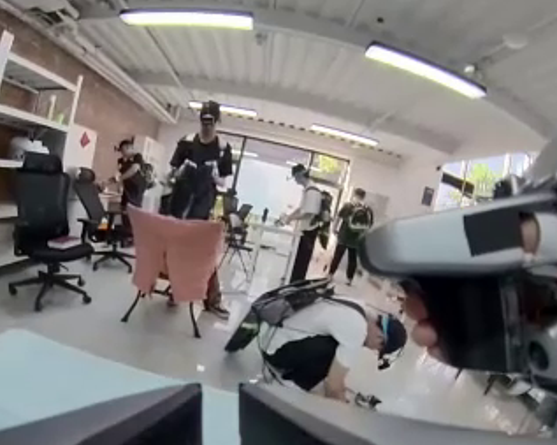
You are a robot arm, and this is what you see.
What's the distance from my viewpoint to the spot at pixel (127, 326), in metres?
About 1.57 m.
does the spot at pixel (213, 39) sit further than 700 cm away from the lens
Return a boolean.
False
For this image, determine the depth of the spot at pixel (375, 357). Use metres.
About 2.19 m.
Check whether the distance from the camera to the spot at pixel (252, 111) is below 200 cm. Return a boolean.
False
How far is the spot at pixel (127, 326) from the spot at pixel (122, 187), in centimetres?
About 246 cm.
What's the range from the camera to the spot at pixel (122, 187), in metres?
About 3.35 m.
